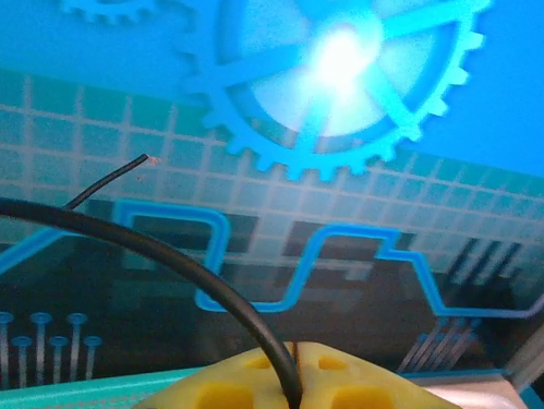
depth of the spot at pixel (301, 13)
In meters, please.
The camera is 0.35 meters from the spot at pixel (301, 13).
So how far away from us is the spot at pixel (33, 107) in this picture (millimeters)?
Roughly 347 millimeters from the viewpoint.
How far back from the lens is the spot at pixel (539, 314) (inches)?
Depth: 29 inches.
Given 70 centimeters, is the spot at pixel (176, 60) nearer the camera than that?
yes
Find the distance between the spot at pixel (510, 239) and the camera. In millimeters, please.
I'd say 591 millimeters.
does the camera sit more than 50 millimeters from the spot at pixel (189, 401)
yes
